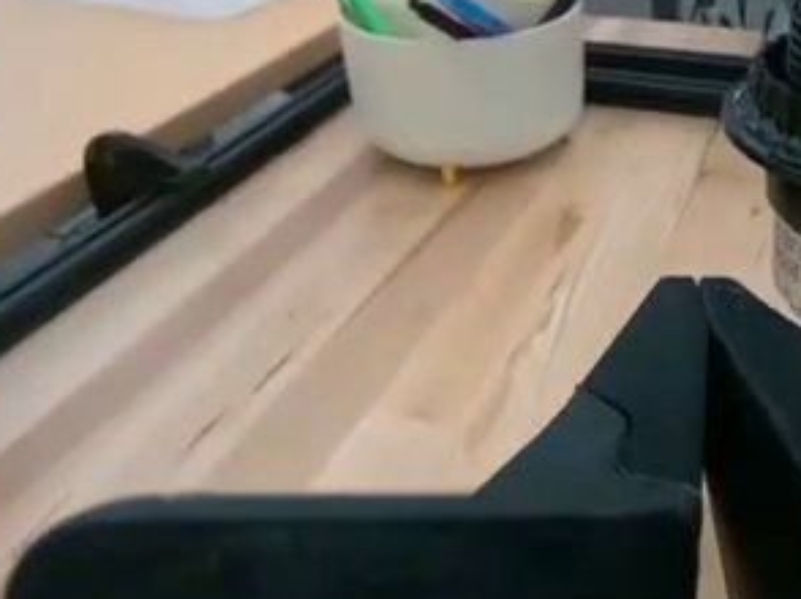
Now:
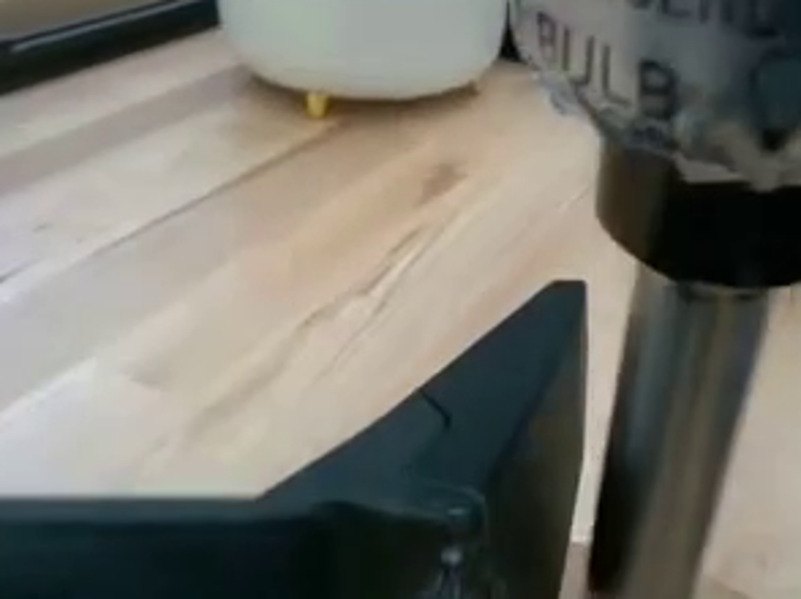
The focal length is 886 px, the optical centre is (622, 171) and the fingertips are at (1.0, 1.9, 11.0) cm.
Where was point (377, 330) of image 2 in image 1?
[563, 356]
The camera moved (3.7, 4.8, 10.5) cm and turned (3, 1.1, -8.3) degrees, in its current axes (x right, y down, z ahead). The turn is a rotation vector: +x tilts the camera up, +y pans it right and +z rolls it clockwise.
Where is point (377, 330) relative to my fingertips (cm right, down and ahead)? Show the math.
Same point in image 1: (563, 356)
Lens distortion: small
With the camera's turn undone = (563, 356) rotated by (-3, -1.1, 8.3) degrees = (515, 393)
Parallax in x = 515 − 377 = 138 px
Pixels from centre = 515 − 622 = -107 px
Depth = (focal length × move right − pixels from centre × move ahead) / parallax = (886 × 3.7 − (-107) × 10.5) / 138 = (3278.2 − (-1123.5)) / 138 = 4401.7 / 138 = 31.9 cm
Right of the camera = (x − centre x) × depth / focal length = (377 − 622) × 31.9 / 886 = -8.8 cm
Down from the camera = (y − centre y) × depth / focal length = (330 − 171) × 31.9 / 886 = 5.7 cm
Offset = (right, down, depth) − fingertips = (-8.8, 5.7, 31.9) − (1.0, 1.9, 11.0) = (-9.8, 3.8, 20.9) cm
Between the fingers? no
